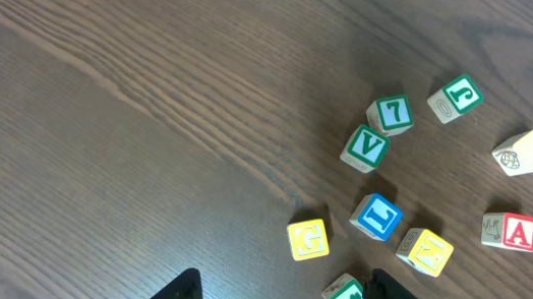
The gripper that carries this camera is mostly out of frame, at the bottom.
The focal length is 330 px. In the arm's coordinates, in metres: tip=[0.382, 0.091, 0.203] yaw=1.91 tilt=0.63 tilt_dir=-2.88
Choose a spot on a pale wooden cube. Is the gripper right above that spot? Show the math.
Pale wooden cube: at (526, 152)
Spot straight below the gripper: (266, 248)
Offset right in the image: about 0.231 m
Offset up in the image: about 0.087 m
Image right, in the arm's axes = (cos(yaw), sin(yaw)) = (cos(1.91), sin(1.91)) = (-0.333, 0.943)
Image up, in the arm's axes = (-sin(yaw), cos(yaw)) = (-0.943, -0.333)
Move = offset right * image right + offset up * image up = 0.231 * (-0.333, 0.943) + 0.087 * (-0.943, -0.333) = (-0.159, 0.189) m
Goal = tip + move = (0.382, 0.091) + (-0.159, 0.189) = (0.223, 0.280) m
Length of the move = sqrt((-0.159)^2 + 0.189^2) = 0.247 m
Lined up (within 0.02 m)? 0.247 >= 0.02, so no
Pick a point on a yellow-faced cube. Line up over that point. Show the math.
Yellow-faced cube: at (306, 232)
Spot straight below the gripper: (266, 248)
Offset right in the image: about 0.033 m
Offset up in the image: about 0.015 m
Image right, in the arm's axes = (cos(yaw), sin(yaw)) = (cos(1.91), sin(1.91)) = (-0.333, 0.943)
Image up, in the arm's axes = (-sin(yaw), cos(yaw)) = (-0.943, -0.333)
Move = offset right * image right + offset up * image up = 0.033 * (-0.333, 0.943) + 0.015 * (-0.943, -0.333) = (-0.025, 0.026) m
Goal = tip + move = (0.382, 0.091) + (-0.025, 0.026) = (0.357, 0.117) m
Length of the move = sqrt((-0.025)^2 + 0.026^2) = 0.036 m
Lined up before moving (within 0.02 m)? 0.036 >= 0.02, so no
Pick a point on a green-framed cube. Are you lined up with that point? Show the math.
Green-framed cube: at (391, 116)
Spot straight below the gripper: (266, 248)
Offset right in the image: about 0.108 m
Offset up in the image: about 0.117 m
Image right, in the arm's axes = (cos(yaw), sin(yaw)) = (cos(1.91), sin(1.91)) = (-0.333, 0.943)
Image up, in the arm's axes = (-sin(yaw), cos(yaw)) = (-0.943, -0.333)
Move = offset right * image right + offset up * image up = 0.108 * (-0.333, 0.943) + 0.117 * (-0.943, -0.333) = (-0.146, 0.063) m
Goal = tip + move = (0.382, 0.091) + (-0.146, 0.063) = (0.236, 0.154) m
Length of the move = sqrt((-0.146)^2 + 0.063^2) = 0.159 m
Lined up (within 0.02 m)? 0.159 >= 0.02, so no
